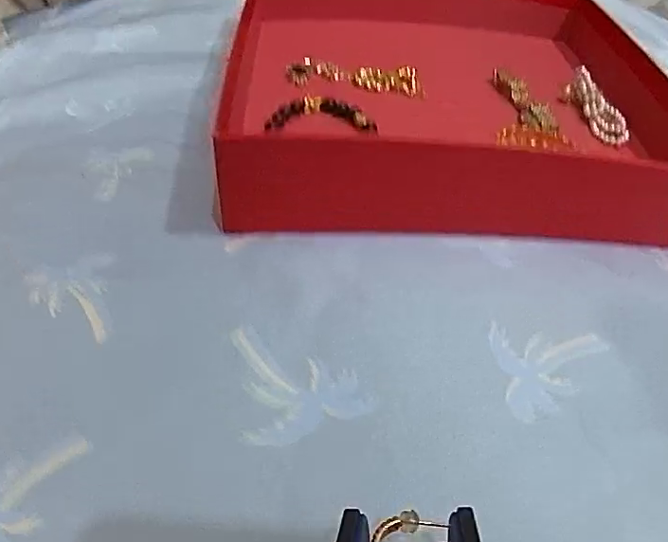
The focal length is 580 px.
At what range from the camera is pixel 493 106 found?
1.089 ft

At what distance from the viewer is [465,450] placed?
163mm

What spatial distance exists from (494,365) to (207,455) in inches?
3.88

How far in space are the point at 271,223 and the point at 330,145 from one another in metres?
0.04

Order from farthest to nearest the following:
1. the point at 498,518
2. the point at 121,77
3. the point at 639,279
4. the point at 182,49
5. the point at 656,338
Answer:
the point at 182,49 > the point at 121,77 > the point at 639,279 > the point at 656,338 > the point at 498,518

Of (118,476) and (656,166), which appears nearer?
(118,476)

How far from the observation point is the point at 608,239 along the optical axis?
25.0 cm

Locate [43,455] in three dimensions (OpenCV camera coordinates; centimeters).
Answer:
(-9.0, 5.1, 15.5)

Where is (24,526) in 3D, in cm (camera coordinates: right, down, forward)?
(-9.0, 6.6, 13.6)

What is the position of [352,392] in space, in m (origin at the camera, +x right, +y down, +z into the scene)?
(0.005, 0.038, 0.179)

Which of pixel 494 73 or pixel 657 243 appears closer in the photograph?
pixel 657 243

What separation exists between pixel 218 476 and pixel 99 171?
7.44 inches

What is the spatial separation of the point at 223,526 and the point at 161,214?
15.0cm

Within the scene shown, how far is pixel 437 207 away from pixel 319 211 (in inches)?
1.87

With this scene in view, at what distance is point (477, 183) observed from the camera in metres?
0.23

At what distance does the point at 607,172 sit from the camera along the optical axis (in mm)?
221

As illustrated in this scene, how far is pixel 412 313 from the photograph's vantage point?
208mm

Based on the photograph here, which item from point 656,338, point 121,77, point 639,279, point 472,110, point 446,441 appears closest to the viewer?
point 446,441

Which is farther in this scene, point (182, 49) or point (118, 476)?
point (182, 49)

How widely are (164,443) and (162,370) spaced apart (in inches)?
1.13

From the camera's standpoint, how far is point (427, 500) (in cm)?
14.9

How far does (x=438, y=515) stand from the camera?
0.15 meters

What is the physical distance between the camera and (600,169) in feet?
0.72
